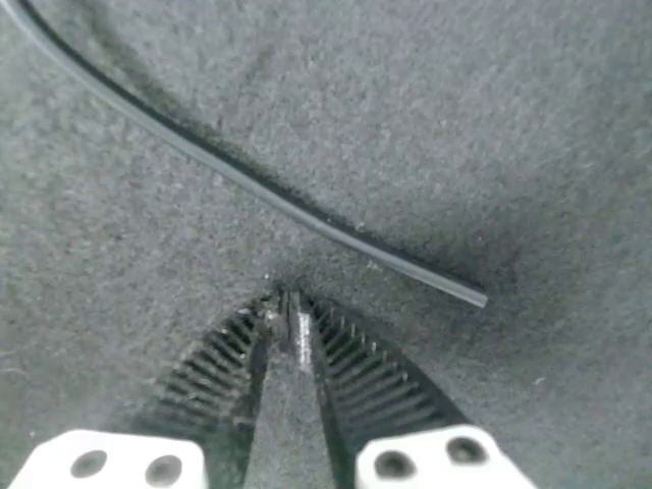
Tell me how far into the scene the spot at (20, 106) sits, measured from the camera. About 3.8 inches.
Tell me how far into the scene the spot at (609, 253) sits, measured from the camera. About 4.2 inches.
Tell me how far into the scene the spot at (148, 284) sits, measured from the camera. About 4.6 inches.
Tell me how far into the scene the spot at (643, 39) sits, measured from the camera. About 3.4 inches.
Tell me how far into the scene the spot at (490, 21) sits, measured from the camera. About 3.4 inches.
